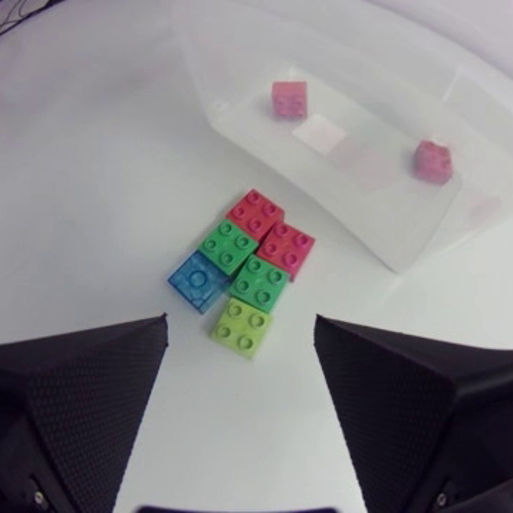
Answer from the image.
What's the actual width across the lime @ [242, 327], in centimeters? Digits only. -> 3.1
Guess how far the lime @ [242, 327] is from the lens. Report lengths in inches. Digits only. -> 8.1
